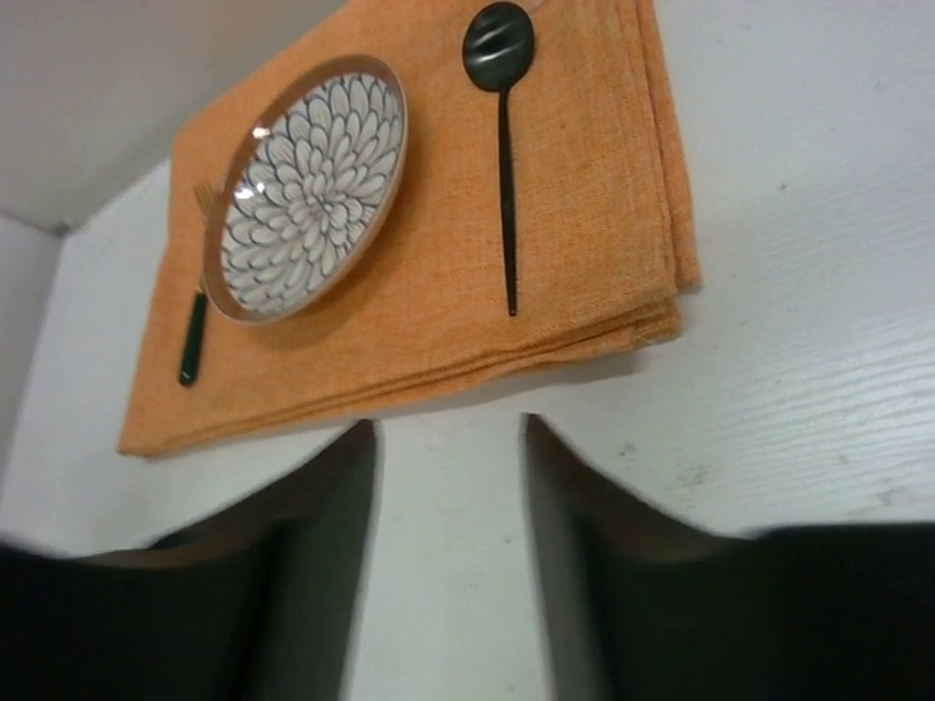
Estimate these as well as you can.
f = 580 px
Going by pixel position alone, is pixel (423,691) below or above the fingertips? below
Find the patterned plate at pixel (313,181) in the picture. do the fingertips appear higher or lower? lower
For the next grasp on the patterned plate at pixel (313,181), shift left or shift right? left
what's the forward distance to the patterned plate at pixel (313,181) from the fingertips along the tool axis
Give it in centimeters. 29.9 cm
